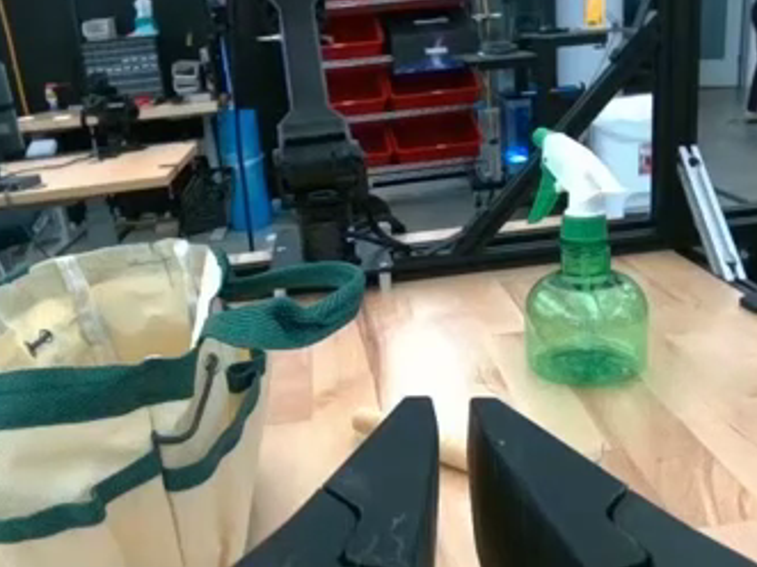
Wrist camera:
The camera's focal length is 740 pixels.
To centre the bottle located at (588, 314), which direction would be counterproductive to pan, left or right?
Left
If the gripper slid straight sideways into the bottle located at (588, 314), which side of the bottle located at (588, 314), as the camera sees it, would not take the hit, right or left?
Right
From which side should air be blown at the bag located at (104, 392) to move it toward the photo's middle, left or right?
Left
